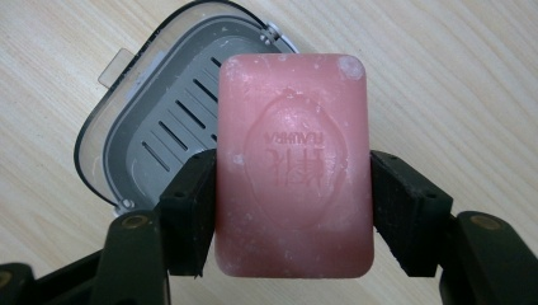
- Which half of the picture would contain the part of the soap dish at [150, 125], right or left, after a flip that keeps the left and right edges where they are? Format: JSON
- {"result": "left"}
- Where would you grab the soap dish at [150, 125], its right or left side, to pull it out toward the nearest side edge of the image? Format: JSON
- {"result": "left"}
